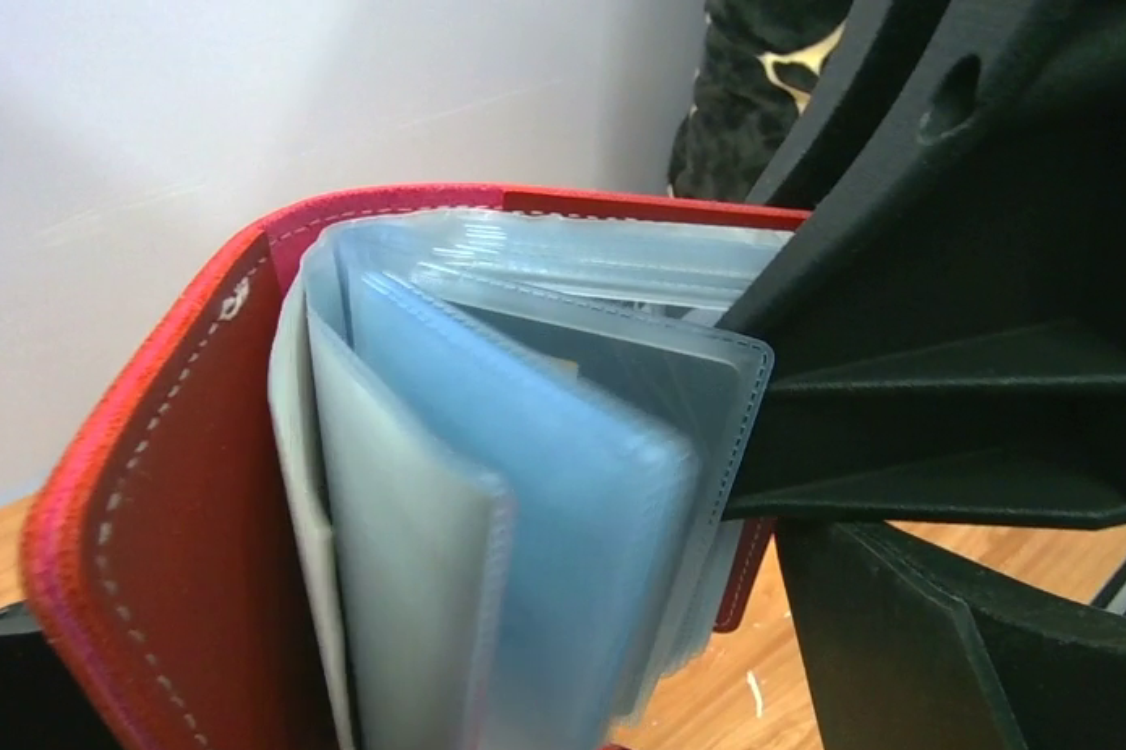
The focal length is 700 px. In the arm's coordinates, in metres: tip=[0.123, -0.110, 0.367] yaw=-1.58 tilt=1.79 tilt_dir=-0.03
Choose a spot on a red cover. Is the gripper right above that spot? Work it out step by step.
Red cover: at (166, 538)
Going straight down, the gripper lands at: (572, 482)
Gap right in the image ≈ -0.032 m
Gap up in the image ≈ -0.064 m
Image right, in the arm's axes = (cos(yaw), sin(yaw)) = (cos(-1.58), sin(-1.58)) = (-0.009, -1.000)
Image up, in the arm's axes = (-sin(yaw), cos(yaw)) = (1.000, -0.009)
Move = gap right × image right + gap up × image up = -0.032 × (-0.009, -1.000) + (-0.064) × (1.000, -0.009) = (-0.064, 0.033) m
New position = tip + move = (0.123, -0.110) + (-0.064, 0.033) = (0.059, -0.077) m
Distance to move = √((-0.064)² + 0.033²) = 0.072 m
Lined up (within 0.02 m)? 0.072 ≥ 0.02, so no
